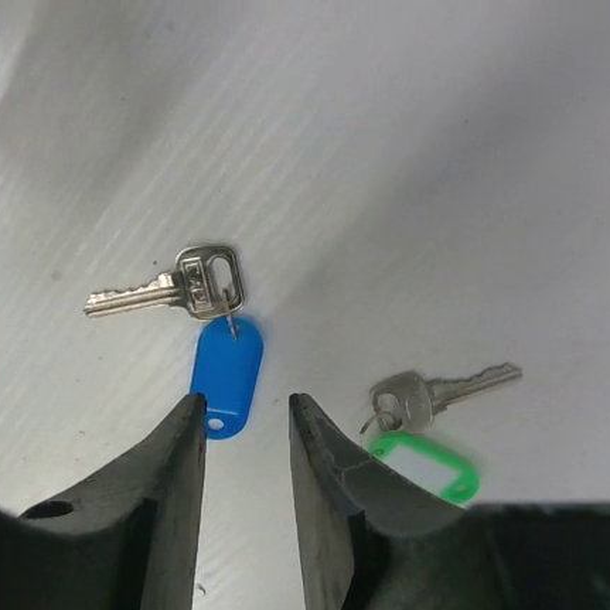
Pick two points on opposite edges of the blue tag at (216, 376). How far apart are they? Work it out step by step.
Physical size ≈ 2.1 cm
Edges: (192, 372), (255, 383)
Size in pixels = √((255 − 192)² + (383 − 372)²) = 64 px
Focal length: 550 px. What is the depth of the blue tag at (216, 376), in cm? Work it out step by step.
Distance from the camera = focal length × physical size ÷ size in pixels = 550 × 2.1 ÷ 64 = 18.0 cm
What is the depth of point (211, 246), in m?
0.172
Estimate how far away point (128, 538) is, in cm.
5.7
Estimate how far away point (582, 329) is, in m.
0.186
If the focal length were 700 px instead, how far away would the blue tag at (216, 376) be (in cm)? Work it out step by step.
Distance from the camera = focal length × physical size ÷ size in pixels = 700 × 2.1 ÷ 64 = 23.0 cm
